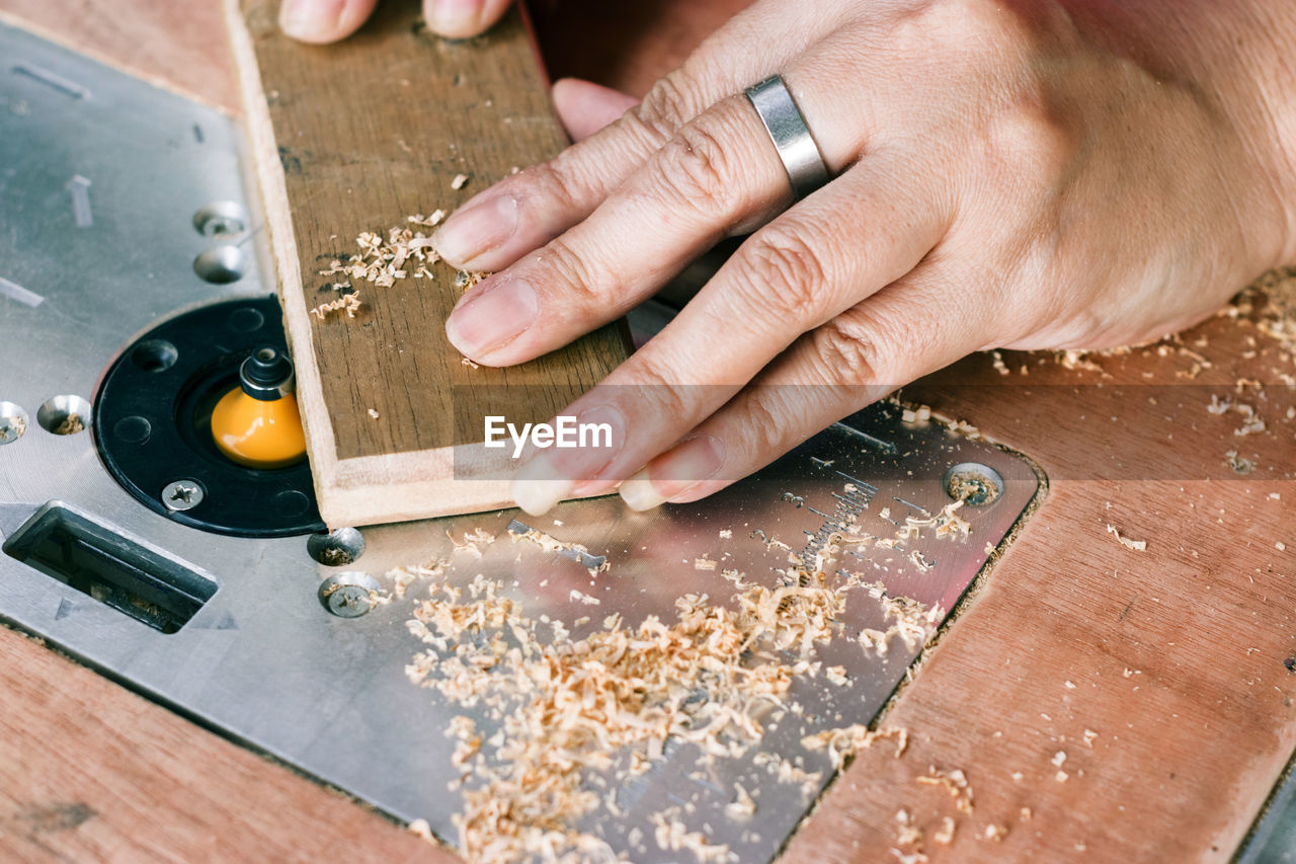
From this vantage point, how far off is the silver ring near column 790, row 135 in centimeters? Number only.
27.3

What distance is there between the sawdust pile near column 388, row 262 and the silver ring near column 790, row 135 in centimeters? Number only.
7.2

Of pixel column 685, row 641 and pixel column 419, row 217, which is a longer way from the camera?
pixel column 419, row 217

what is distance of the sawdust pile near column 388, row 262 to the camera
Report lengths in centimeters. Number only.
27.9

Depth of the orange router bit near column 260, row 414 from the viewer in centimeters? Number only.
27.1

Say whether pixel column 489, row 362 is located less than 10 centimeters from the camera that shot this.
no

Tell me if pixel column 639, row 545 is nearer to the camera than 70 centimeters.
yes

